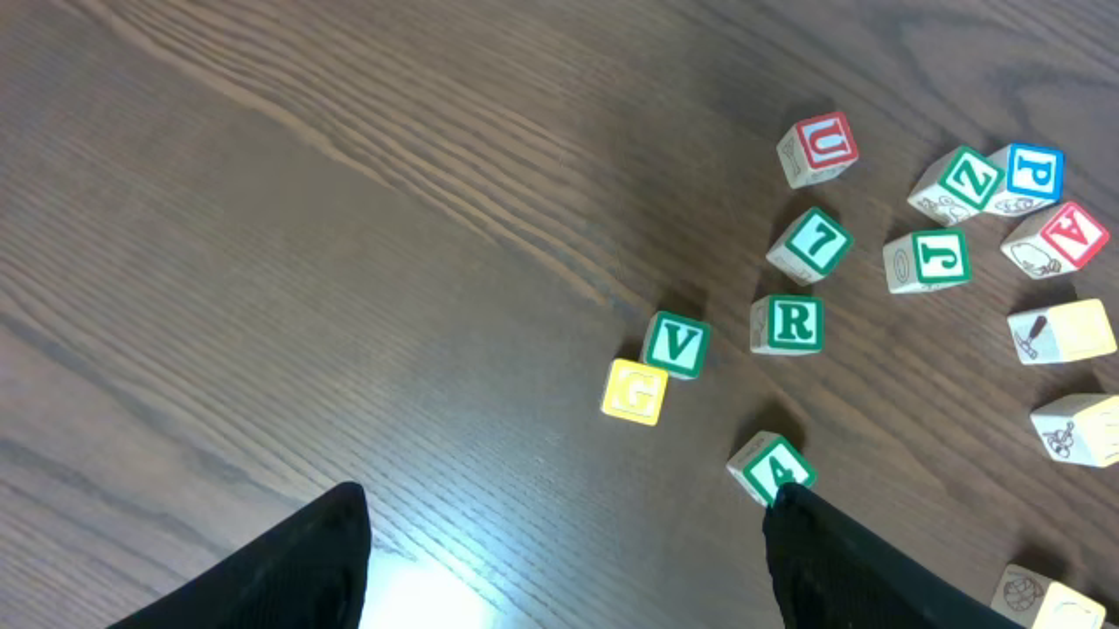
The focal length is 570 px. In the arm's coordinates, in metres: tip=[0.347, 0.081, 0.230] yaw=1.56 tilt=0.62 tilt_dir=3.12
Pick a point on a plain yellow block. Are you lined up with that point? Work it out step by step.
Plain yellow block: pixel (639, 381)
Going straight down, the gripper lands at: (557, 438)
Gap right in the picture ≈ 0.044 m
Gap up in the picture ≈ 0.031 m
Picture right, in the arm's axes = (cos(yaw), sin(yaw)) = (cos(1.56), sin(1.56)) = (0.011, 1.000)
Picture up, in the arm's axes = (-sin(yaw), cos(yaw)) = (-1.000, 0.011)
Move = gap right * picture right + gap up * picture up = 0.044 * (0.011, 1.000) + 0.031 * (-1.000, 0.011) = (-0.031, 0.044) m
Goal = tip + move = (0.347, 0.081) + (-0.031, 0.044) = (0.316, 0.125) m
Length of the move = sqrt((-0.031)^2 + 0.044^2) = 0.054 m
Lined up (within 0.02 m)? 0.054 >= 0.02, so no
